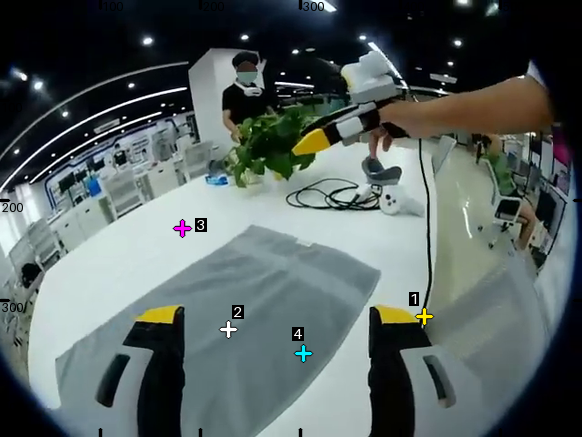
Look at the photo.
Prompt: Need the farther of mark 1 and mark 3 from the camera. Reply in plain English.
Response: For mark 1 versus mark 3, the deeper object is mark 3.

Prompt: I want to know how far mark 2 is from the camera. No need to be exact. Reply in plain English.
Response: From the lens, mark 2 is about 25 centimetres away.

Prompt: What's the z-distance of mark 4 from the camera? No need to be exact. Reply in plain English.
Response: Mark 4 sits 21 centimetres from the camera.

